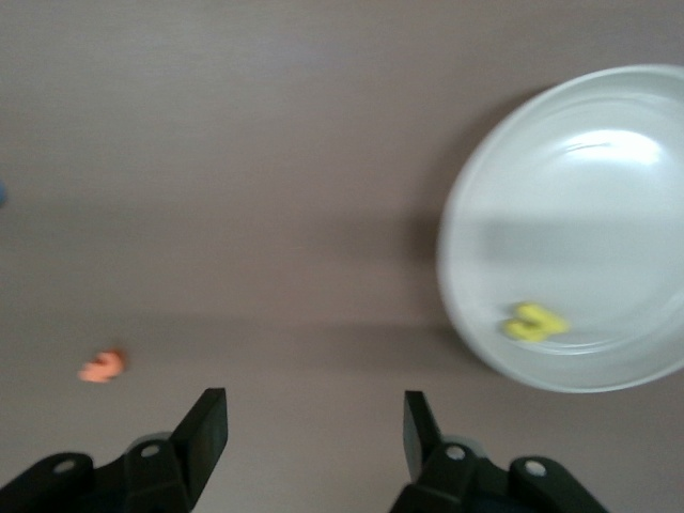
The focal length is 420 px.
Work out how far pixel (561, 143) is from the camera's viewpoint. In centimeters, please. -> About 24.9 centimeters.
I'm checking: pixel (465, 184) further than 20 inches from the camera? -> No.
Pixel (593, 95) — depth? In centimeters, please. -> About 23.3 centimeters.
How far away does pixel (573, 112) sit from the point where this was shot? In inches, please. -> About 9.4 inches.
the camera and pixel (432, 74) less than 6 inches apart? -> No.
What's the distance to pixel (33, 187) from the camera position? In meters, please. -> About 0.271 meters.
